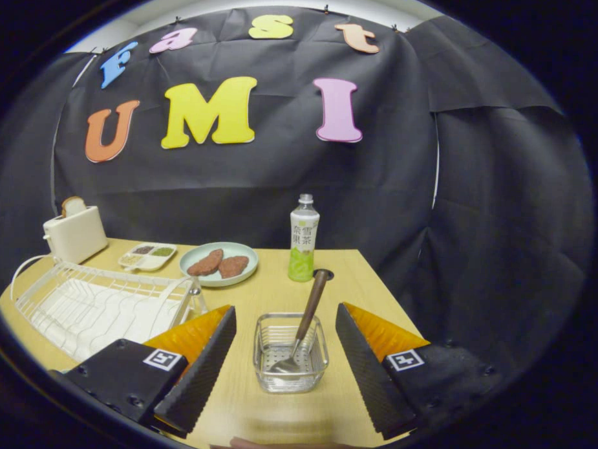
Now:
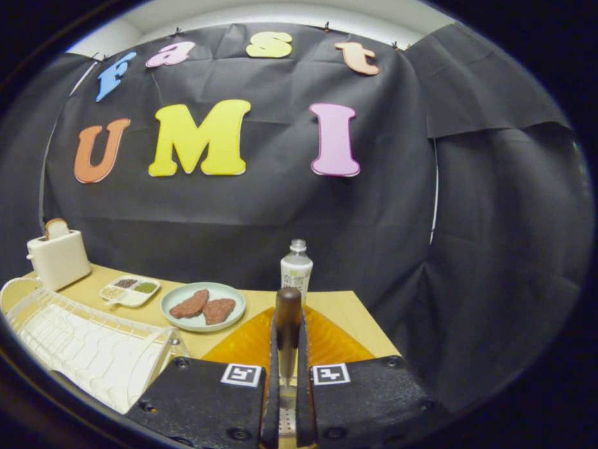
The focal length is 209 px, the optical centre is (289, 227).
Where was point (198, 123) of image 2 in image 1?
[207, 99]
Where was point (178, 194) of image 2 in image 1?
[191, 163]
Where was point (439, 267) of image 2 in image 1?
[440, 232]
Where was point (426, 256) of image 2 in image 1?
[428, 220]
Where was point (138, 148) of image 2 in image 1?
[148, 125]
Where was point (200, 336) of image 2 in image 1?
[216, 291]
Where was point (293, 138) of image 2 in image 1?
[298, 109]
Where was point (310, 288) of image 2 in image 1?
[318, 243]
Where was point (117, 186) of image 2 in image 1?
[131, 161]
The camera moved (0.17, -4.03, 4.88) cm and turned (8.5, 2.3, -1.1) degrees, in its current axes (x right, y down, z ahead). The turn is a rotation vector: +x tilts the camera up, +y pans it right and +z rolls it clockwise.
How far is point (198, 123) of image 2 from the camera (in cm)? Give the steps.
In image 1: (207, 99)
Lens distortion: too large to triangulate
Depth by eye ≈ 57.0 cm
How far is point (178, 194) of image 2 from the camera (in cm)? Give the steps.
In image 1: (191, 163)
Lens distortion: too large to triangulate
Depth by eye ≈ 60.3 cm
